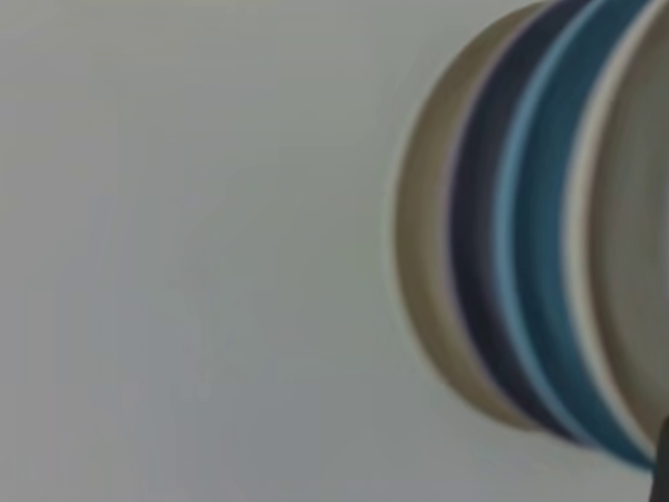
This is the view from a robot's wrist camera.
camera to the point at (643, 296) longer than camera to the point at (188, 279)? Answer: no
camera to the point at (552, 0) longer than camera to the point at (59, 298)? Answer: no
Please tell me the depth of the point at (369, 70) as seen from the camera. (Unit: inches) Answer: around 18.8in
Not the pixel distance, the real one: how far is the point at (552, 0) from the point at (188, 279)? (Unit: inches) Answer: around 8.3in
